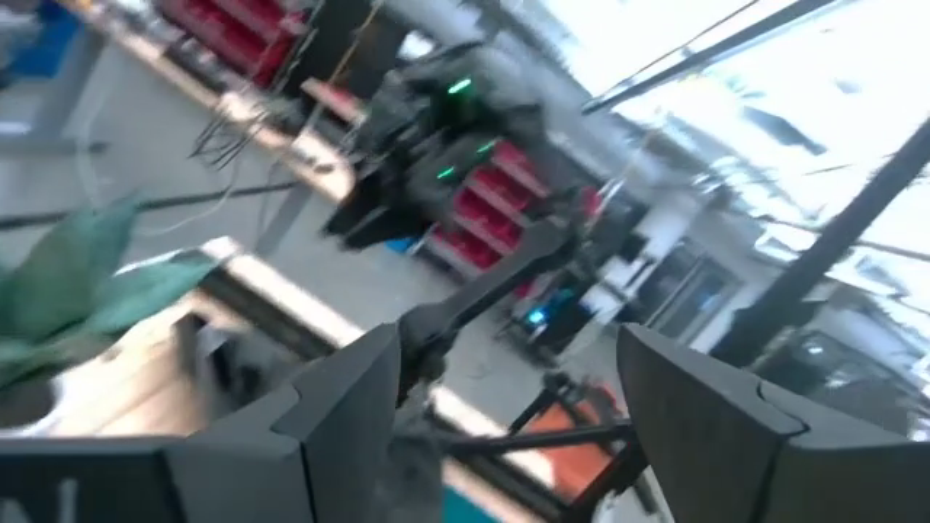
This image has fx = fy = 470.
(1) Would a move to the left bring the gripper in line with the plant at <73, 304>? Return a boolean.
Solution: true
(2) If the hand keeps moving straight where it points, how far until the fingertips are level with the plant at <73, 304>?
Solution: 0.180 m ahead.
